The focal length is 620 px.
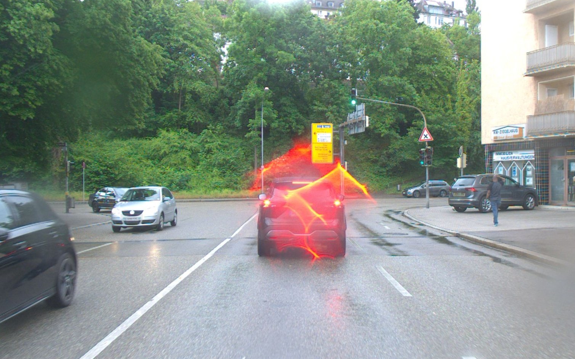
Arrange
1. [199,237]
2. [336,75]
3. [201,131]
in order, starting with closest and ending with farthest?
1. [199,237]
2. [336,75]
3. [201,131]

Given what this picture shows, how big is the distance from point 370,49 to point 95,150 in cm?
2899

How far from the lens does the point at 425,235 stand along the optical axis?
18.1m

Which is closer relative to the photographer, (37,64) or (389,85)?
(37,64)

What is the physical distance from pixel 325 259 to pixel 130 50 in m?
16.1

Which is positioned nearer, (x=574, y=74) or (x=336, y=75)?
(x=574, y=74)

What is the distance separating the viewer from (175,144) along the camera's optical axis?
199 feet

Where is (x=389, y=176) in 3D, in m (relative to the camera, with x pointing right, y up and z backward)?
(10.81, 0.31, -64.90)

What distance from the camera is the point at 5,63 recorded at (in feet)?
71.4

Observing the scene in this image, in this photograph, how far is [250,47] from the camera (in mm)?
58367

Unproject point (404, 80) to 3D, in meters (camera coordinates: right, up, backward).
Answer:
(12.31, 9.87, -64.20)

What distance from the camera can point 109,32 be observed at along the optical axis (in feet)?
77.2

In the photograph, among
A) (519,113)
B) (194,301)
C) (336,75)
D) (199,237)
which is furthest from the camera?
(336,75)

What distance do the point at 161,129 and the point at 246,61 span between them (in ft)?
36.3

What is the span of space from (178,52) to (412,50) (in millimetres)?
26724

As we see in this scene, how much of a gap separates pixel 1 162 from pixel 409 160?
43.6 metres

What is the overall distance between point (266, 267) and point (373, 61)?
182ft

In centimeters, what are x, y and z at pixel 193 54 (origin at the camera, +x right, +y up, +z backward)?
(-1043, 1326, -6910)

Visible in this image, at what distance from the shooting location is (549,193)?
2901 centimetres

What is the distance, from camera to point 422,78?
68.3 metres

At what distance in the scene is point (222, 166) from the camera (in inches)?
2426

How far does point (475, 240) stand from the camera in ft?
53.2

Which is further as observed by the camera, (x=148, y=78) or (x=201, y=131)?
(x=201, y=131)
